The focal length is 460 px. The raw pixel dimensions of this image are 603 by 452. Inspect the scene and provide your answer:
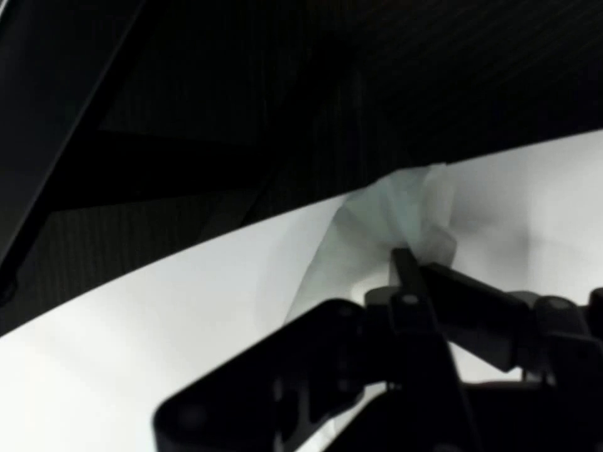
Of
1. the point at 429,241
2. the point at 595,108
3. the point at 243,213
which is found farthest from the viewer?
the point at 243,213

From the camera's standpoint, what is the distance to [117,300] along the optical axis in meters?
0.221

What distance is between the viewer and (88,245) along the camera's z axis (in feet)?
3.824

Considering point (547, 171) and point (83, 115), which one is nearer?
point (547, 171)

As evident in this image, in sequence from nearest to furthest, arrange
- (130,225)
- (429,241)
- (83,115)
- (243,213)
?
(429,241)
(83,115)
(243,213)
(130,225)

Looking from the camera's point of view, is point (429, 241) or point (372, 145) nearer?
point (429, 241)

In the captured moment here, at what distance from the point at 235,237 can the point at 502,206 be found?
11.1 cm

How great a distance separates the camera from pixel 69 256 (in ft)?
3.905

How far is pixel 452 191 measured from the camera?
172mm

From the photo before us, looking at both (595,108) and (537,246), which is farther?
(595,108)

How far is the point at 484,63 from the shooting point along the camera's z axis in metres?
0.835

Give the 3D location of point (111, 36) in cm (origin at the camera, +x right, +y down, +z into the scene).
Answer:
(-8.0, -8.0, 20.0)

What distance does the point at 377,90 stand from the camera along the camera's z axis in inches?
35.01

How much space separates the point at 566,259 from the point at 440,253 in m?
0.052

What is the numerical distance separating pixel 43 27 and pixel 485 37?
81.0cm

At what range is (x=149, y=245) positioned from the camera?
3.658ft

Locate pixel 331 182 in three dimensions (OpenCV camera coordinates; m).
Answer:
(0.064, -0.090, 0.947)

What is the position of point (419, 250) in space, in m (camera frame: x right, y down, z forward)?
(0.042, 0.009, 0.161)

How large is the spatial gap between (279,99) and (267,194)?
19.7 centimetres

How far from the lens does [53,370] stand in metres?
0.236

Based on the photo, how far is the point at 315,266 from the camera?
0.182 m

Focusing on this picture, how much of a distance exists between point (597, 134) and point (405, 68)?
761 mm

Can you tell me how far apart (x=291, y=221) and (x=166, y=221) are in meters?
0.939
